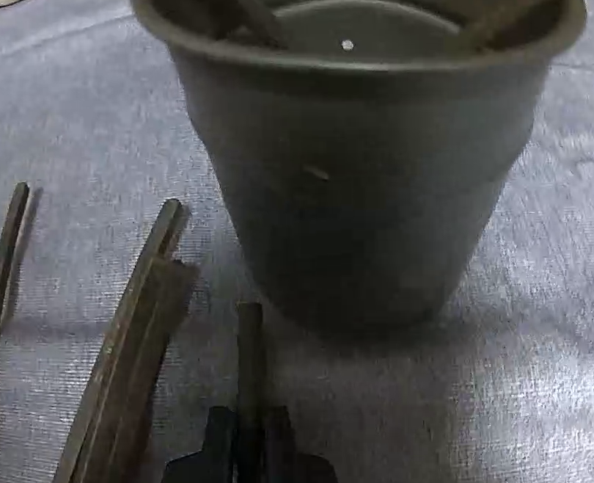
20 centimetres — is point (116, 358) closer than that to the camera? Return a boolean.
true

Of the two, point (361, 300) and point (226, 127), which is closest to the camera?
point (226, 127)

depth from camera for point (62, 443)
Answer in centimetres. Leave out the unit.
12.0

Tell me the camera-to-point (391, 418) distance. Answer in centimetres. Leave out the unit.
11.9

